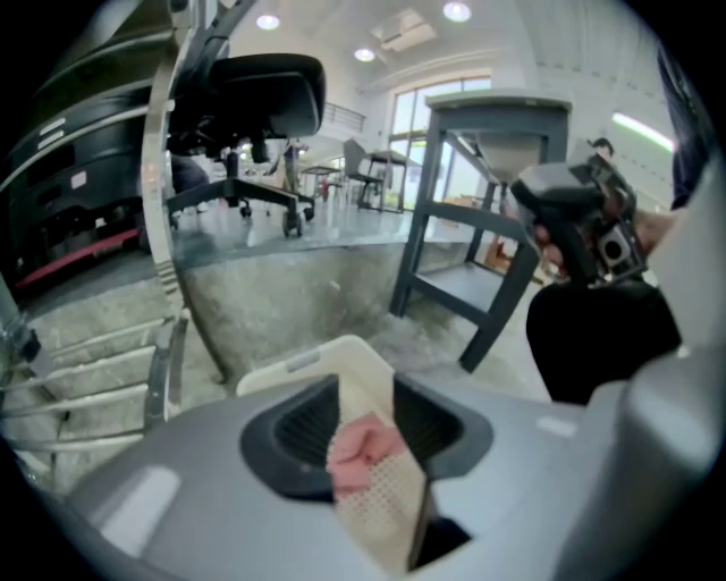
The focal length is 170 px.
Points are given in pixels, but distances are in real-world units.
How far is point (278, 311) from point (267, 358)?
0.503 feet

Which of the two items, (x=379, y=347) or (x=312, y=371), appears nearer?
(x=312, y=371)

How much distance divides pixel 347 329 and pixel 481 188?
429.4cm

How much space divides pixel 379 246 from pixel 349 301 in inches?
7.52

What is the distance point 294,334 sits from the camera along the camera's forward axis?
1.467 feet

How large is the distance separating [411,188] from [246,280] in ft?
18.26

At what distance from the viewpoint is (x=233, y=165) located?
40.0 cm

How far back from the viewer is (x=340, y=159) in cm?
508.5

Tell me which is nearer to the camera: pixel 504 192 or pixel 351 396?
pixel 351 396

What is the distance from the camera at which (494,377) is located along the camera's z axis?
0.46 meters

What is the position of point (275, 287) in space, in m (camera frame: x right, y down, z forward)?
(-0.200, -0.008, 0.355)

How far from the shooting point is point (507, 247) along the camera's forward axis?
1821 mm

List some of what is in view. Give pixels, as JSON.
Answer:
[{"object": "pink towel", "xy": [363, 452]}]

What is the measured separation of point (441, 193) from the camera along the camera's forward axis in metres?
4.00

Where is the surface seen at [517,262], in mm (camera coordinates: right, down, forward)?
(358, -67, 318)

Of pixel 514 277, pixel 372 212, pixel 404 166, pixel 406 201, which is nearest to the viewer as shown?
pixel 514 277

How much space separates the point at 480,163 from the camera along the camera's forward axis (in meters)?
0.56

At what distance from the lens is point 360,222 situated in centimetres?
81.0
